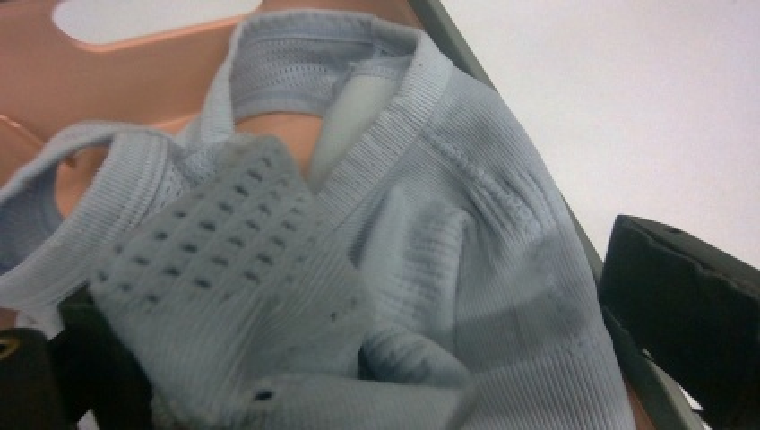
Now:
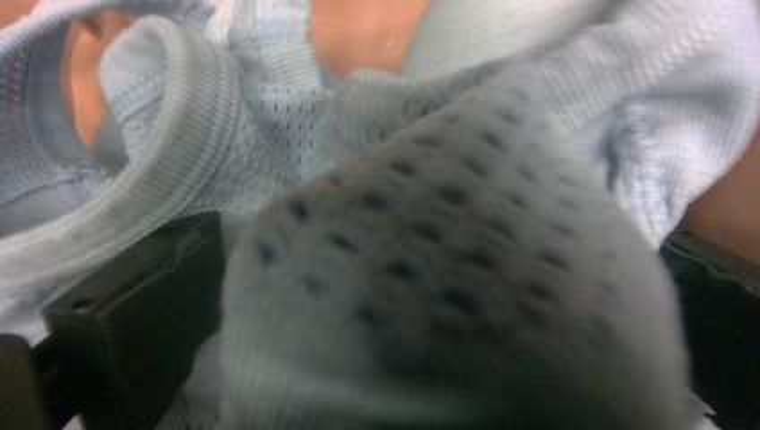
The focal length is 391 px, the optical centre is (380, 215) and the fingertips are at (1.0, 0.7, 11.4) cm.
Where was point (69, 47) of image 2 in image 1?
[56, 177]
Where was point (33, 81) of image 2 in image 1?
[39, 198]
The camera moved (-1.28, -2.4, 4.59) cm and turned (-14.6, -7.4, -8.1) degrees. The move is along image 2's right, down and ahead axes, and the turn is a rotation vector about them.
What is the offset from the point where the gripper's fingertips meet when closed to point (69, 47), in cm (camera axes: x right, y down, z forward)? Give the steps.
In image 1: (56, 177)
Lens distortion: small
Without the rotation = (56, 177) rotated by (14.6, 7.4, 8.1) degrees = (129, 38)
Parallax in x = 129 - 69 = 60 px
Pixels from centre = 129 - 380 = -251 px
Depth = (focal length × move right - pixels from centre × move ahead) / parallax = (391 × (-1.28) - (-251) × 4.59) / 60 = (-500.48 - (-1152.09)) / 60 = 651.61 / 60 = 10.9 cm
Right of the camera = (x - centre x) × depth / focal length = (69 - 380) × 10.9 / 391 = -8.7 cm
Down from the camera = (y - centre y) × depth / focal length = (47 - 215) × 10.9 / 391 = -4.7 cm
From the fingertips = (right, down, depth) - fingertips = (-8.7, -4.7, 10.9) - (1.0, 0.7, 11.4) = (-9.7, -5.4, -0.5) cm
Would closing now pinch that exact spot? no
